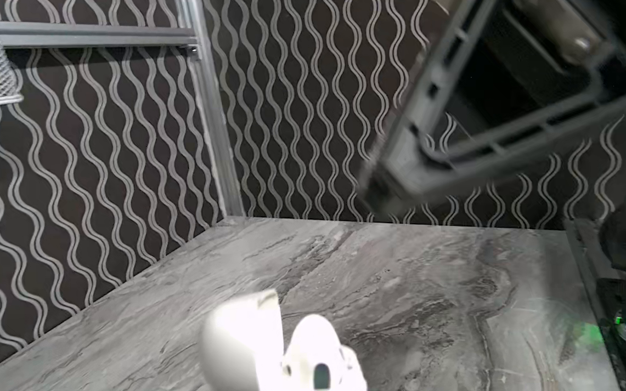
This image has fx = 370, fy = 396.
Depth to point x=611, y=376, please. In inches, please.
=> 13.1 inches.
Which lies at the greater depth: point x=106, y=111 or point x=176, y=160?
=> Point x=176, y=160.
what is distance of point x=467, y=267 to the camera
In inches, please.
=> 21.3 inches.
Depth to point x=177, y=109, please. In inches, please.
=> 32.9 inches.
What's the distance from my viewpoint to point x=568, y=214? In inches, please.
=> 24.8 inches.
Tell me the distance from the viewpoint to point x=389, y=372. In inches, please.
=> 15.0 inches.
